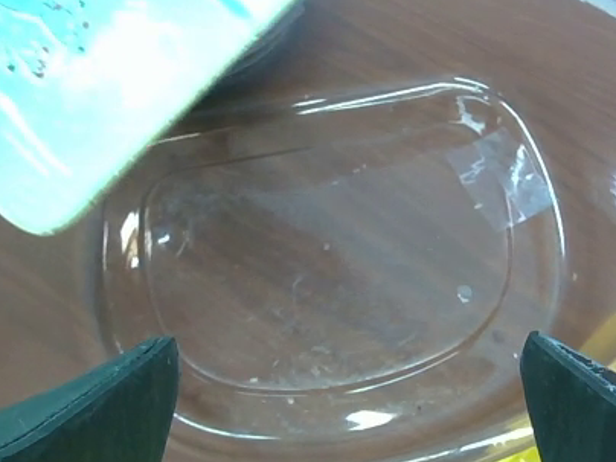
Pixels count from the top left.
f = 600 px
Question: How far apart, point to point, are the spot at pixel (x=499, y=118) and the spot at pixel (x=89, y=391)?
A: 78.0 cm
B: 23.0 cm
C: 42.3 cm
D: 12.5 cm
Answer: C

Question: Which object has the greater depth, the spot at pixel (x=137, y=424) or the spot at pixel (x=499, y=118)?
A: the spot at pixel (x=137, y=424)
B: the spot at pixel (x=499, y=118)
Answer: B

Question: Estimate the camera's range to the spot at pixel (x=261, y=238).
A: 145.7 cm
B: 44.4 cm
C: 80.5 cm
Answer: B

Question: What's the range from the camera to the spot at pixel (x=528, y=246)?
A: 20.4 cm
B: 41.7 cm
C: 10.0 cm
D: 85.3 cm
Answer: B

